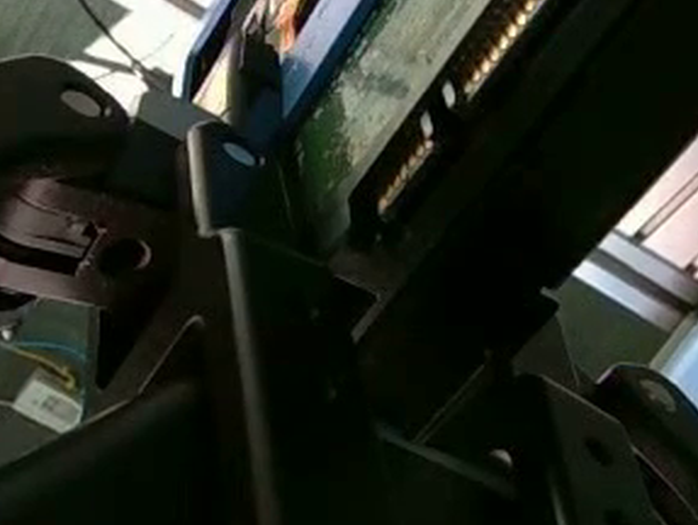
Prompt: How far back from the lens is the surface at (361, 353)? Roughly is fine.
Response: 0.11 metres.

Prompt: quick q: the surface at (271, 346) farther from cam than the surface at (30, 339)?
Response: No.

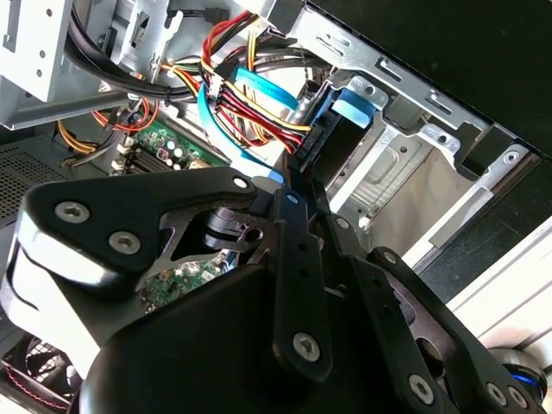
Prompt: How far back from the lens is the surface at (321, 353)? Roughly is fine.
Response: 0.07 metres.

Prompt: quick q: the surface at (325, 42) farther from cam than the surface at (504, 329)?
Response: No.

